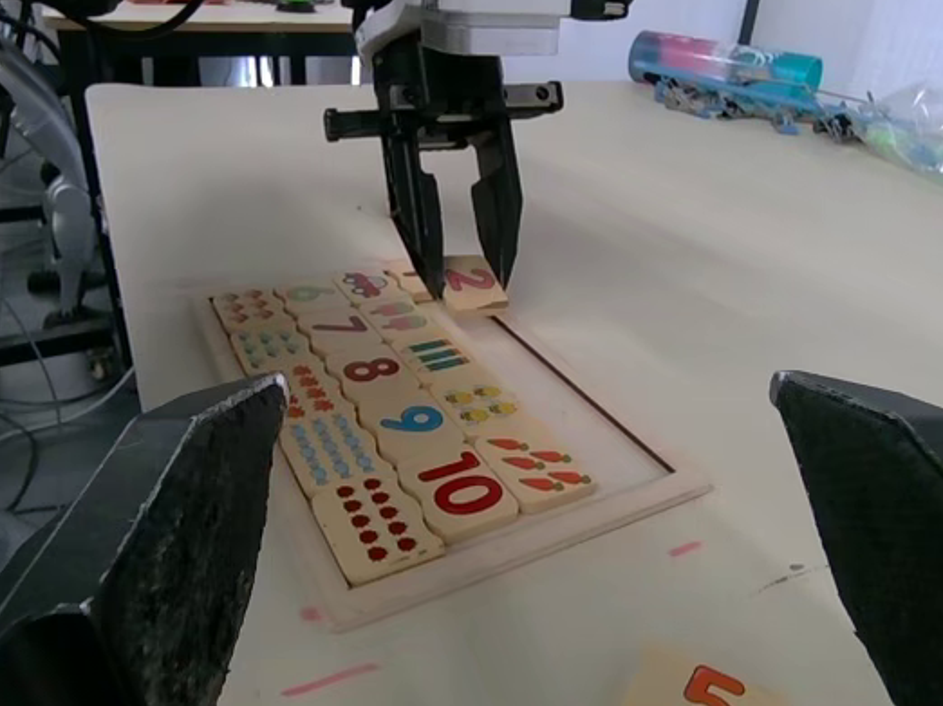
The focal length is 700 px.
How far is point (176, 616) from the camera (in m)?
0.066
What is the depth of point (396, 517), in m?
0.206
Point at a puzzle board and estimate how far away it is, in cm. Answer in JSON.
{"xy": [645, 477], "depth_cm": 23.4}
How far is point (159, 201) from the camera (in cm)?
44.1
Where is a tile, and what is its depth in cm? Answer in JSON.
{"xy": [373, 522], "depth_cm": 20.4}
